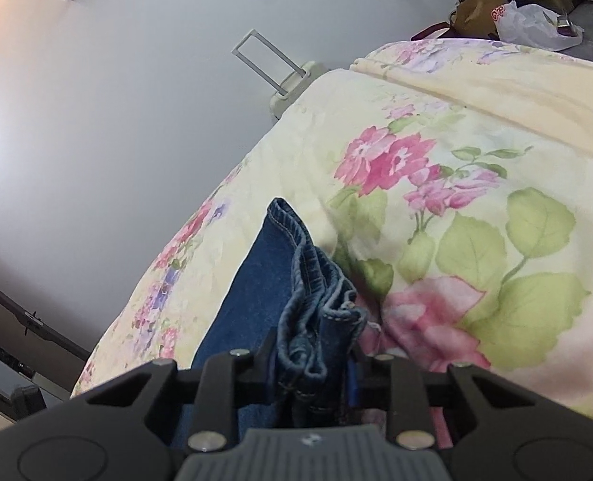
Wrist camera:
I'd like the distance from the camera to the spot at pixel column 111, row 1.
1: 1456 millimeters
2: 1005 millimeters
-> 1
Distance from camera: which is greater, the spot at pixel column 373, row 369 or the spot at pixel column 149, row 287?
1: the spot at pixel column 373, row 369
2: the spot at pixel column 149, row 287
-> 2
Say the depth of the spot at pixel column 78, row 224.
1: 5840 millimeters
2: 2088 millimeters
3: 9765 millimeters
4: 3492 millimeters
-> 2
Check which of the spot at pixel column 70, row 191 and the spot at pixel column 510, row 184 is farther from the camera.
1: the spot at pixel column 70, row 191
2: the spot at pixel column 510, row 184
-> 1
